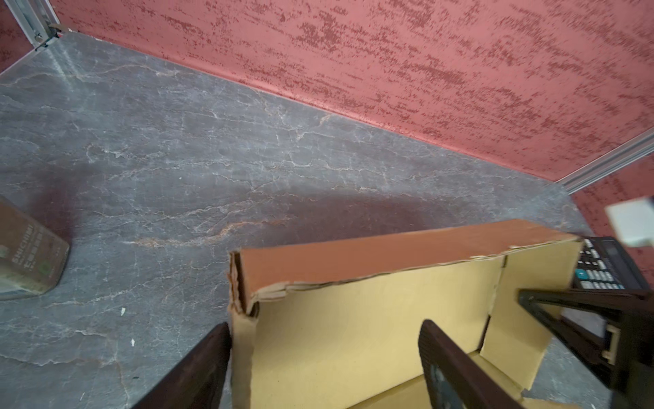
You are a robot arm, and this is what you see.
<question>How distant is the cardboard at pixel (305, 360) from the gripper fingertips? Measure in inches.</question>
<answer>Something like 3.5 inches.</answer>
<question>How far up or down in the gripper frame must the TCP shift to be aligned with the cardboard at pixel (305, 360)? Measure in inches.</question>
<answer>Shift 3.1 inches down.</answer>
